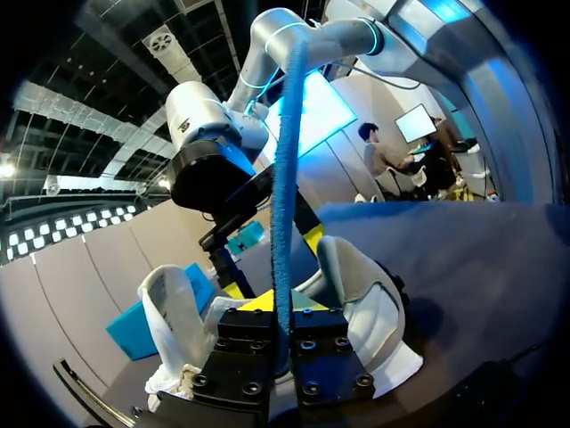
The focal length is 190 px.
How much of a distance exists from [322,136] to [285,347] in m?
1.860

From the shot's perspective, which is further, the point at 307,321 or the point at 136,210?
the point at 136,210

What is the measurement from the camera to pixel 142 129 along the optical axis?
352.2cm

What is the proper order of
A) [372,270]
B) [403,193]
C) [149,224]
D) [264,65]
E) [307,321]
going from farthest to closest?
[149,224] > [403,193] > [264,65] > [372,270] > [307,321]

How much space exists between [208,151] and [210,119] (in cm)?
9.5

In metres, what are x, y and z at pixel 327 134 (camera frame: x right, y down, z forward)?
(0.421, -0.810, 1.654)

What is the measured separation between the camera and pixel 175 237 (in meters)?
2.391

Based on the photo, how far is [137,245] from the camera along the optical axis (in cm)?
192.7

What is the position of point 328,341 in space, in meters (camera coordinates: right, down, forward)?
(0.018, 0.051, 0.064)

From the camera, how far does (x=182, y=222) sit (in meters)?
2.557

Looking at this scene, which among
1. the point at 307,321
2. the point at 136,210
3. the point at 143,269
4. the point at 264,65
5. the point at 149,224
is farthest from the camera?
the point at 136,210

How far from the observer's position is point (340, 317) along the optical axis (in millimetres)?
74

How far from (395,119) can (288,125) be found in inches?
110.92

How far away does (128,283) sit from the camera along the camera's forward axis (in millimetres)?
1556

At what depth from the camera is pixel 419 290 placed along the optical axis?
0.499ft

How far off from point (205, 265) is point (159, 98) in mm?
4064

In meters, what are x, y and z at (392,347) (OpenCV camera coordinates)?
(0.067, 0.079, 0.081)

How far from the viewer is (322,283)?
14.1 cm

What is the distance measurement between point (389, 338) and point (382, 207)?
0.430m

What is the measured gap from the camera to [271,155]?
2.000 metres

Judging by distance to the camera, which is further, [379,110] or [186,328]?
[379,110]

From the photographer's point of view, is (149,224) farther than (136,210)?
No

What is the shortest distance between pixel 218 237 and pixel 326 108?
1775 millimetres
